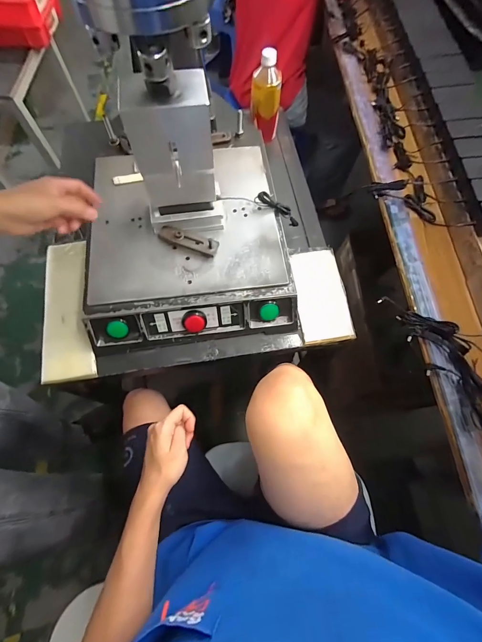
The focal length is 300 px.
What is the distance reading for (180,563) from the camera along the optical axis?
42.2 centimetres

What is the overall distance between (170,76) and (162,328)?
0.373 m

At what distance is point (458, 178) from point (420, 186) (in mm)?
69

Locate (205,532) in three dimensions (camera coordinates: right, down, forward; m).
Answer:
(-0.053, 0.320, 0.459)

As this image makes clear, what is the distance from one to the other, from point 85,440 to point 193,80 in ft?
3.725

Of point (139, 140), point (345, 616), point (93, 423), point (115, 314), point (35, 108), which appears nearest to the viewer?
point (345, 616)

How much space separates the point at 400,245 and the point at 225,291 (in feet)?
1.148

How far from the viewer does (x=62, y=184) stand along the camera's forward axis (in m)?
0.470

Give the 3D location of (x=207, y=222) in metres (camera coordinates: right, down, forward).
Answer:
(-0.063, -0.187, 0.574)

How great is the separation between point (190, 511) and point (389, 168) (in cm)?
78.7

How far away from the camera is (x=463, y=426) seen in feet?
1.505

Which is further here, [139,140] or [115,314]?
[115,314]

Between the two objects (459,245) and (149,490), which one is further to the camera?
(459,245)

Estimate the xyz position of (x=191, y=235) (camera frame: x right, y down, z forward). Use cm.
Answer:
(-9.3, -15.8, 56.3)

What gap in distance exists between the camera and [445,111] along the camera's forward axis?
59.7cm

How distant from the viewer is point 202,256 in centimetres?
55.6

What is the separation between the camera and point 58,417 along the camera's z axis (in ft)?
3.892

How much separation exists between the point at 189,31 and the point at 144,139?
0.127 meters

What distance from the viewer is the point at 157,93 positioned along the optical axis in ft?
1.203

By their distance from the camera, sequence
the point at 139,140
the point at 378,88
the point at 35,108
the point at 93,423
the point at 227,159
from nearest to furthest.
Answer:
the point at 139,140 → the point at 227,159 → the point at 378,88 → the point at 93,423 → the point at 35,108

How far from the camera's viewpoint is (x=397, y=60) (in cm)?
73.6

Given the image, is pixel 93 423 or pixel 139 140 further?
pixel 93 423

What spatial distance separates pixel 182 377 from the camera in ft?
3.771
